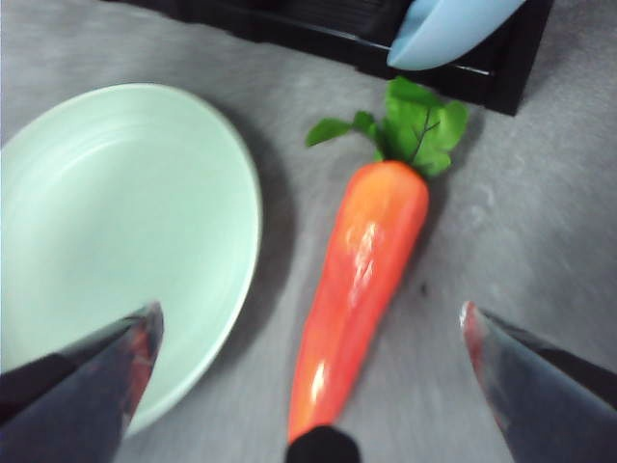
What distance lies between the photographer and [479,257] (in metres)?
0.217

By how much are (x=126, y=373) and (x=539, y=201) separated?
19.9 cm

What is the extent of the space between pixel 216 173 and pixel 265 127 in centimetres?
4.3

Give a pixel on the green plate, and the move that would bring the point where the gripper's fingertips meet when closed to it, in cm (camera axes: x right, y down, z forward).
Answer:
[116, 241], offset (-12.1, -1.9, 13.2)

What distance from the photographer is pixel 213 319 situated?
0.747 feet

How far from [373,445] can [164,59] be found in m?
0.275

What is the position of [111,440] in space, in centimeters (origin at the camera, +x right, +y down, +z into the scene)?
(-4.9, 5.0, 10.3)

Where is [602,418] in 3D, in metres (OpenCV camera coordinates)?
(0.053, 0.035, 0.081)

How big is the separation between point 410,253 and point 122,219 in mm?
176

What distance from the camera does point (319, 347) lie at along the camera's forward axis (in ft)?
0.661

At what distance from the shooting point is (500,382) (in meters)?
0.113

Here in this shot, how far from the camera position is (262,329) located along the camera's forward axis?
0.231m

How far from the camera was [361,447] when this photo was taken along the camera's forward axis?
0.665 feet

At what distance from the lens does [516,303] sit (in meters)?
0.206

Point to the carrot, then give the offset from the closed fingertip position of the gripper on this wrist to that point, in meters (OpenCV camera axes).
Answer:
[362,289], offset (0.021, 0.002, 0.066)

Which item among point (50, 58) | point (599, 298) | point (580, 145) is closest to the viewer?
point (599, 298)

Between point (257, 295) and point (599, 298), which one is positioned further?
point (257, 295)

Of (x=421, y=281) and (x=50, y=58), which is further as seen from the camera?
(x=50, y=58)

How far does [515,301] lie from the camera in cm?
20.6
